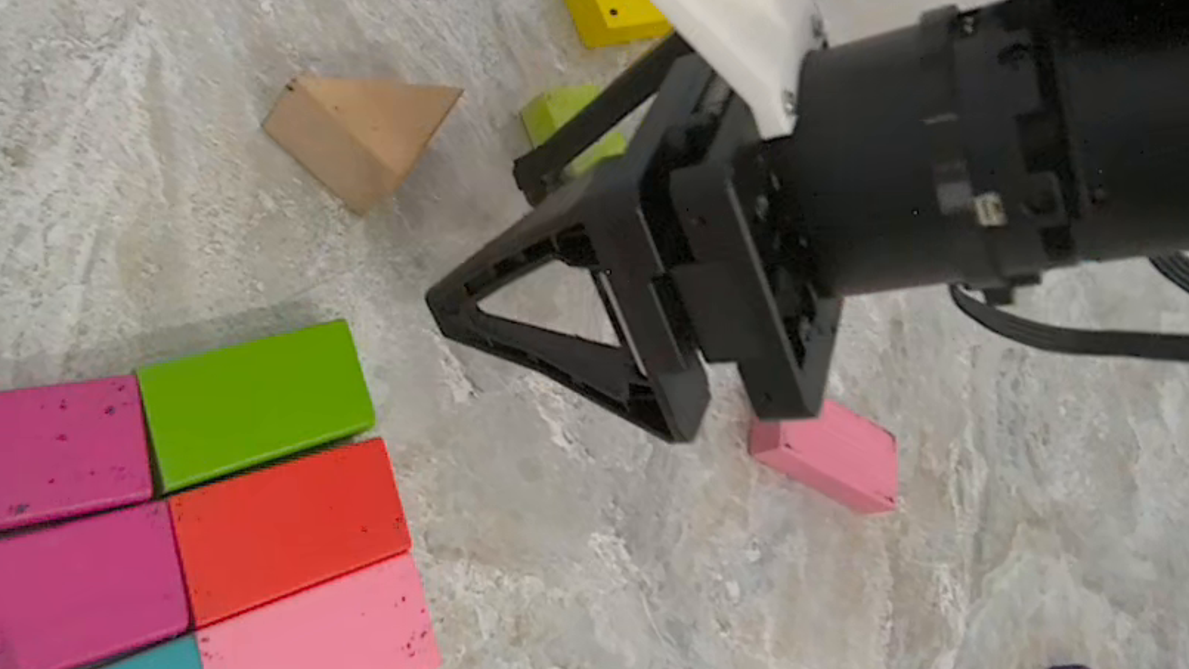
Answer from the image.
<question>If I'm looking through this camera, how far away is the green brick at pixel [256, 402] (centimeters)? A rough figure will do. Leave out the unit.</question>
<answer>26</answer>
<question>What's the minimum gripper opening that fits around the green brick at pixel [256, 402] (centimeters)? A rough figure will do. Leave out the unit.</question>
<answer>3</answer>
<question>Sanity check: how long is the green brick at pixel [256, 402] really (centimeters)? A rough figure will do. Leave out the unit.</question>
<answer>6</answer>
